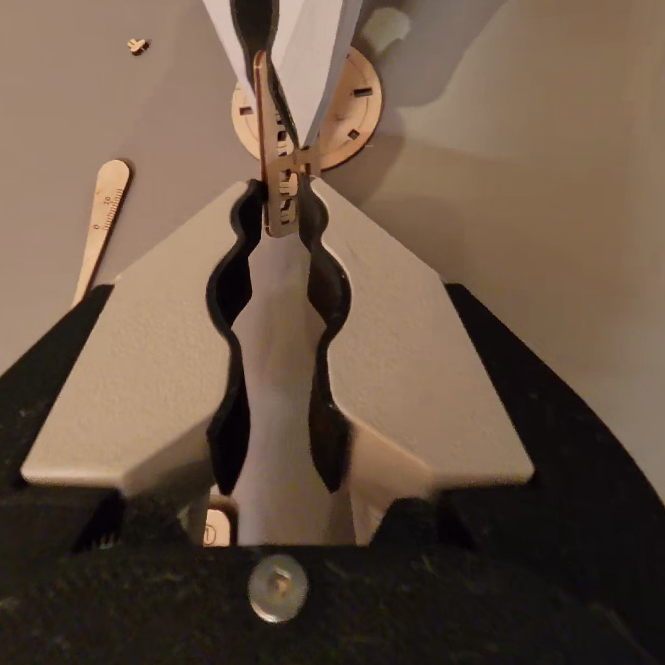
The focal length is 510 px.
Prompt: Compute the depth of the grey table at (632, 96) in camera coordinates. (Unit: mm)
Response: Approx. 162 millimetres

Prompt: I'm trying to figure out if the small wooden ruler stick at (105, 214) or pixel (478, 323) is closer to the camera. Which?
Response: Pixel (478, 323)

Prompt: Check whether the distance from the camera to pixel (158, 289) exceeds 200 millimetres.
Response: No

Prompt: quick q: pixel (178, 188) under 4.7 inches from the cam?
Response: No

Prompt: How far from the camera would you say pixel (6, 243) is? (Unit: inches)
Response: Approx. 7 inches

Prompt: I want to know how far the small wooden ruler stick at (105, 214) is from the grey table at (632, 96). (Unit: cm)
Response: Approx. 18 centimetres

